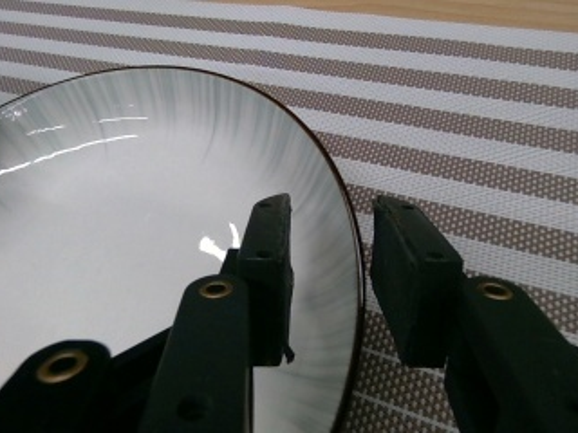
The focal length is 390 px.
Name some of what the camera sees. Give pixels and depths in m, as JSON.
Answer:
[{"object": "bowl", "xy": [98, 224], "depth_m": 0.157}]

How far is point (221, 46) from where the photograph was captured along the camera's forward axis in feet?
0.675

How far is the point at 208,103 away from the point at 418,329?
0.371ft

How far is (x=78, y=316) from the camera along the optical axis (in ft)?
0.449

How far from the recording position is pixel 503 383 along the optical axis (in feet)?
0.171

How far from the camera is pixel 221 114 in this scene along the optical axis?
0.148 meters

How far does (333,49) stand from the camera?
7.50 inches

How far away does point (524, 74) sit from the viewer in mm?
163

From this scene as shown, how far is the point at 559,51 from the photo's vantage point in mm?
166

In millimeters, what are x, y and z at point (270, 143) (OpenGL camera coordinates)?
(-6, 25, -136)

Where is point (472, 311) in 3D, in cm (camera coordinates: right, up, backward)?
(3.1, -1.6, -6.4)

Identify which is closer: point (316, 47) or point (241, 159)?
point (241, 159)

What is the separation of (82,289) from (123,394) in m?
0.094

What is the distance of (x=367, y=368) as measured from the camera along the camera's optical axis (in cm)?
11.4

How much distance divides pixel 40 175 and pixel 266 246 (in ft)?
0.445

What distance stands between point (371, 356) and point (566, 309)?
5.9 centimetres

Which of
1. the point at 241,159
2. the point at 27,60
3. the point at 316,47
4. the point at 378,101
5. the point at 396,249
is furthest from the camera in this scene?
the point at 27,60

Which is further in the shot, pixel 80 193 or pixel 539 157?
pixel 80 193
